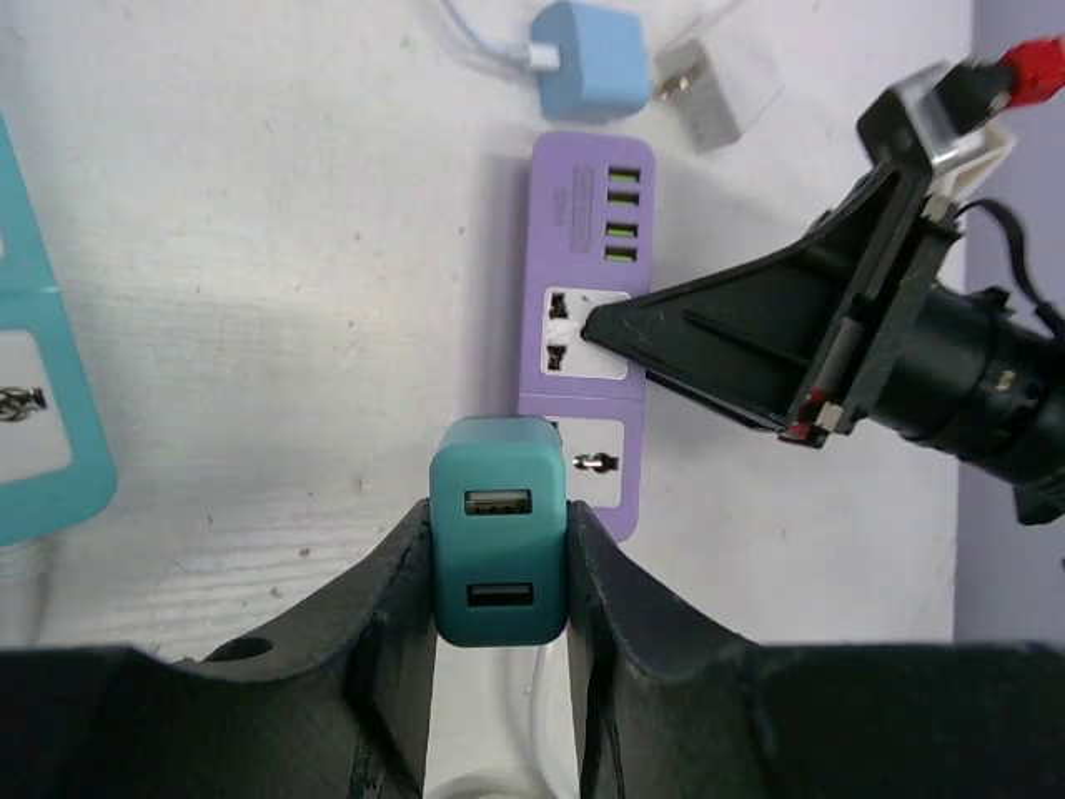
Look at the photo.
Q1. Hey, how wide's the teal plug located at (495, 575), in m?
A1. 0.025 m.

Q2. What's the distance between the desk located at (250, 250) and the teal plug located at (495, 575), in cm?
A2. 14.6 cm.

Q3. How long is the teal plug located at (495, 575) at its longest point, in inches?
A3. 1.8 in.

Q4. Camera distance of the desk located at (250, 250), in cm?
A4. 20.7 cm.

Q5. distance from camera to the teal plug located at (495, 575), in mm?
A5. 120 mm.

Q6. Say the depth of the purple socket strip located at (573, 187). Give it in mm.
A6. 250 mm.

